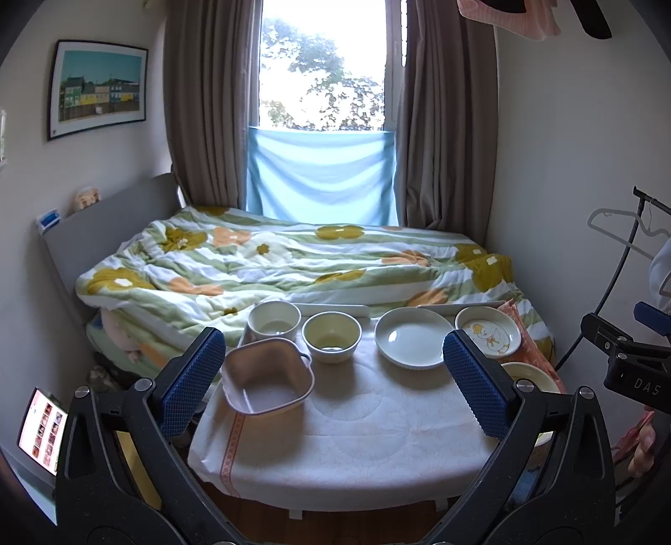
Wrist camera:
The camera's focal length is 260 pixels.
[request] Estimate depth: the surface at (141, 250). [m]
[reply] 0.98
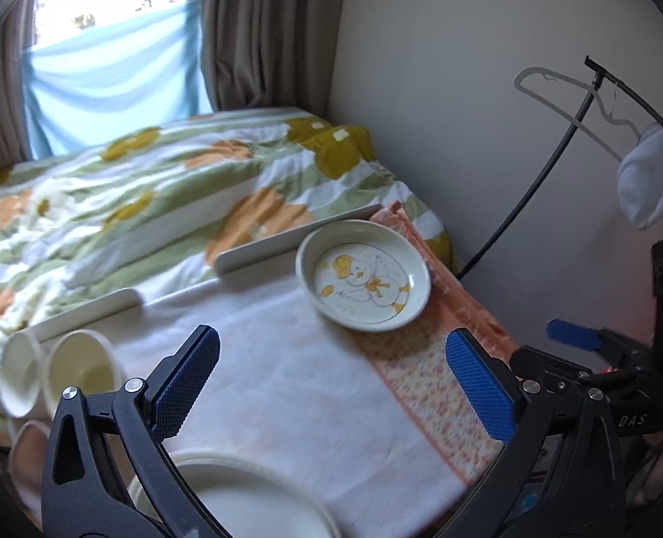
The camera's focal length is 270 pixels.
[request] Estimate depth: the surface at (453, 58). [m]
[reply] 0.58
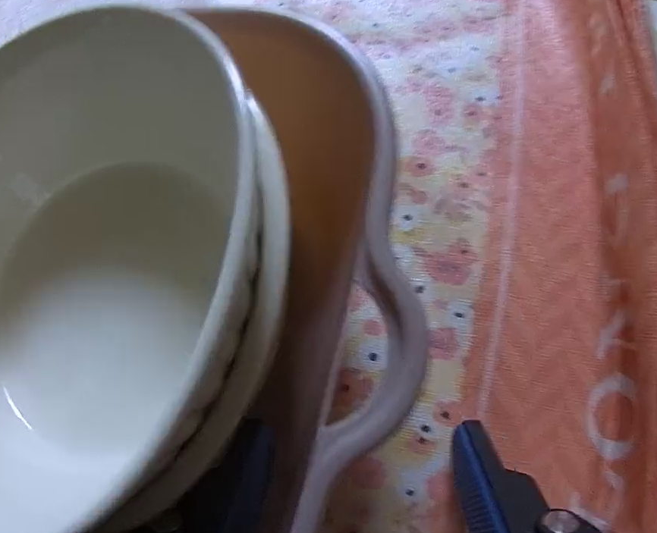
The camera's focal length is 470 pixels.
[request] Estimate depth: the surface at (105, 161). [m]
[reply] 0.11
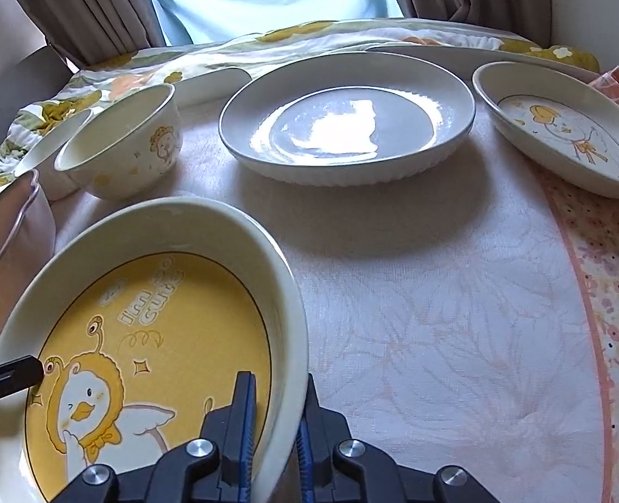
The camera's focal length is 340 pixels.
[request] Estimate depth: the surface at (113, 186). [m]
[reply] 0.21
